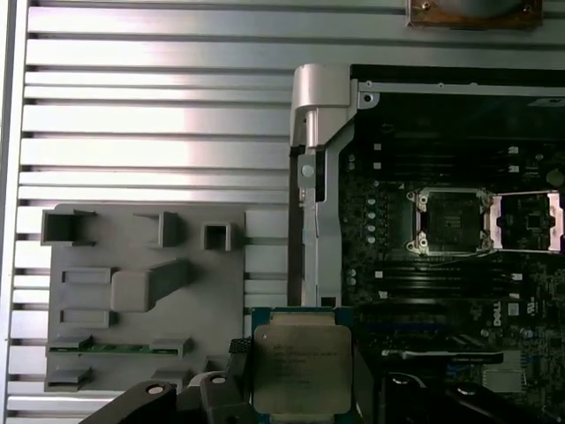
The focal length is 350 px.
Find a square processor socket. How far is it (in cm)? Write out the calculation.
Position in the image: (450, 214)
Endpoints: (415, 220), (484, 222)
Size in pixels = sqrt((484 - 415)^2 + (222 - 220)^2) = 69 px
Actual size: about 7.7 cm
Depth = focal length * actual size / size in pixels = 350 * 7.7 / 69 = 39.1 cm
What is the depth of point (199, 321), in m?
0.391
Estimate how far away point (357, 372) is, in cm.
14.1
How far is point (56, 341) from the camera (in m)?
0.373
